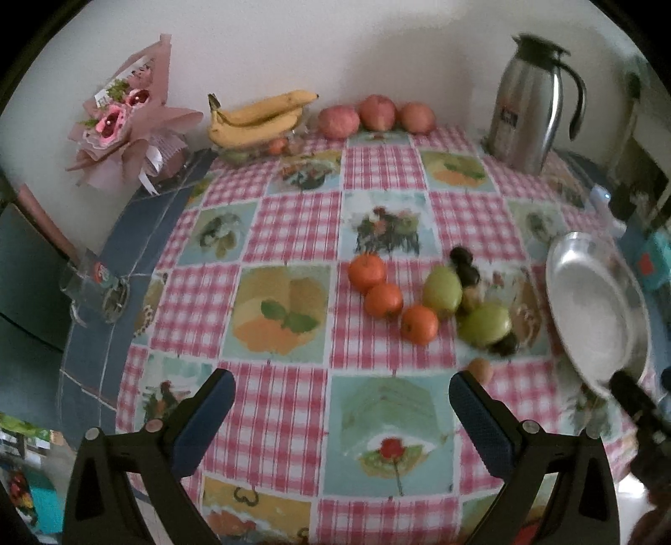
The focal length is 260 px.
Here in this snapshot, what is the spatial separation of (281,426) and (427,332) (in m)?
0.161

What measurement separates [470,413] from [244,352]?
233mm

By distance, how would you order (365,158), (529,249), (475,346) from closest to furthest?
(475,346)
(529,249)
(365,158)

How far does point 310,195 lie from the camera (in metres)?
0.360

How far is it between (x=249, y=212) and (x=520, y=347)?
401mm

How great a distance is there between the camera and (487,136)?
0.419 metres

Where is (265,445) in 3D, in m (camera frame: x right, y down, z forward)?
(-0.070, 0.140, 0.206)

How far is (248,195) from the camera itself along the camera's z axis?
0.379 m

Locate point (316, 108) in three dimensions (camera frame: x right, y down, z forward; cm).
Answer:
(-5.0, -39.7, 44.3)

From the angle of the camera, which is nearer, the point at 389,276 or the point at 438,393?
the point at 438,393

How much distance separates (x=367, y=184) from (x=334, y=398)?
296 millimetres

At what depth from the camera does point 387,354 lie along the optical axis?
241 millimetres

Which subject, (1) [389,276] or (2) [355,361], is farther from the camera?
(1) [389,276]

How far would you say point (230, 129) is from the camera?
381mm

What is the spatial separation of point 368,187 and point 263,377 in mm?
290

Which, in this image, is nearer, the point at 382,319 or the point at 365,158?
the point at 382,319

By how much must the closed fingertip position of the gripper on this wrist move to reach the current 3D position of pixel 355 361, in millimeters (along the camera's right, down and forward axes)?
(15, 28, 111)

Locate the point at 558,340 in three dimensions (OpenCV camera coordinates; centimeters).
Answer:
(25.5, 5.3, 21.6)

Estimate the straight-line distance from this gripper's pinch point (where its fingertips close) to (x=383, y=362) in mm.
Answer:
119

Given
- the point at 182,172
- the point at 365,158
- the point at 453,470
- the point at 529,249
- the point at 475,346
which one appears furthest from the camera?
the point at 182,172

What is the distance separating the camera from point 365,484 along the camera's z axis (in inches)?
7.10

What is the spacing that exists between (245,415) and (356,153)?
0.422 meters

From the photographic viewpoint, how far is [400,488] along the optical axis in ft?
0.572

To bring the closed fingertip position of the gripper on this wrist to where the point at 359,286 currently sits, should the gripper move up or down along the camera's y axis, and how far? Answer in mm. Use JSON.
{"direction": "up", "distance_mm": 44}

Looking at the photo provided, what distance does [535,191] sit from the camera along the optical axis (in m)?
0.324

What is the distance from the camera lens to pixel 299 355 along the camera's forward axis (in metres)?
0.250

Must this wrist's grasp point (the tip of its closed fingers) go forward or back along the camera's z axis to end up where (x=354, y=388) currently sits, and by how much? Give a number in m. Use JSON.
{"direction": "forward", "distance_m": 0.098}
